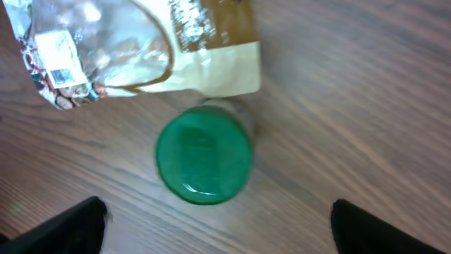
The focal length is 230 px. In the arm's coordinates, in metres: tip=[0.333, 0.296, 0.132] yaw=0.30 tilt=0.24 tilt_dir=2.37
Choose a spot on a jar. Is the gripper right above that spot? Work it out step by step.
Jar: pixel (204, 164)
Where the gripper would land: (233, 163)
Error right in the image ≈ -0.019 m
Error up in the image ≈ -0.003 m
Image right, in the arm's axes = (cos(yaw), sin(yaw)) = (cos(0.30), sin(0.30)) = (0.955, 0.296)
Image up, in the arm's axes = (-sin(yaw), cos(yaw)) = (-0.296, 0.955)
Move = error right × image right + error up × image up = -0.019 × (0.955, 0.296) + (-0.003) × (-0.296, 0.955) = (-0.017, -0.008) m
New position = tip + move = (0.333, 0.296) + (-0.017, -0.008) = (0.316, 0.288) m
Length of the move = √((-0.017)² + (-0.008)²) = 0.019 m
Lined up (within 0.02 m)? 0.019 < 0.02, so yes
